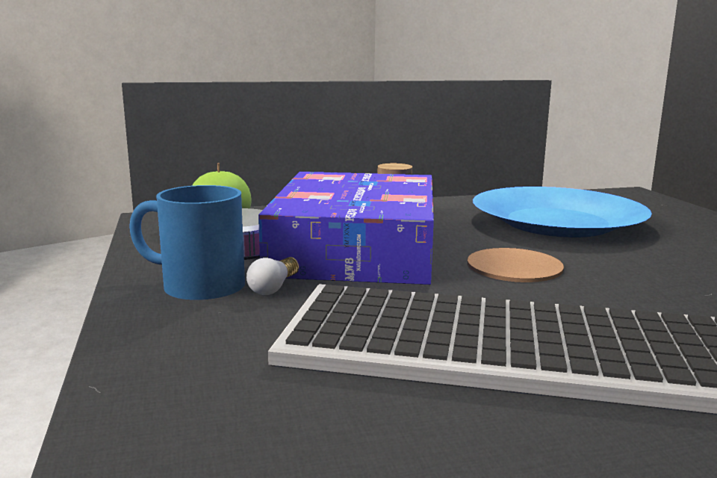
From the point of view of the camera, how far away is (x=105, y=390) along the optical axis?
425mm

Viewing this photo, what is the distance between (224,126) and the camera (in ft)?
3.792

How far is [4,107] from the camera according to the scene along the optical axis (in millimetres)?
3477

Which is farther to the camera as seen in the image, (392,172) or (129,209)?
(129,209)

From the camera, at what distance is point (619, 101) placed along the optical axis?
11.092ft

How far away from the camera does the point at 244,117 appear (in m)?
1.160

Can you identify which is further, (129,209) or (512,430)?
(129,209)

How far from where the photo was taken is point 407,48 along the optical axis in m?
4.560

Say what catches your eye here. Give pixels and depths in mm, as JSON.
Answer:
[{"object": "bulb", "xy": [270, 274], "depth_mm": 568}, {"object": "keyboard", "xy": [507, 346], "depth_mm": 458}]

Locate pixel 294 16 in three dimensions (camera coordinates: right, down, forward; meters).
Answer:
(-0.421, -1.464, 4.379)

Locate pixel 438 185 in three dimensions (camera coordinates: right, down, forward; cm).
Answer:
(15.6, -10.3, 128.8)

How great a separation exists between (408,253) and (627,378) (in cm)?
23.7

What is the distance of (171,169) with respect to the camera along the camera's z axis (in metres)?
1.154

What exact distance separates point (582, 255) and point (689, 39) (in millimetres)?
465

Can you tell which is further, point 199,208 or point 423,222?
point 423,222

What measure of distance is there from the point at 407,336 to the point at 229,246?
7.51 inches

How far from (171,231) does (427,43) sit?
4.095m

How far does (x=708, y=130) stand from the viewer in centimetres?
93.3
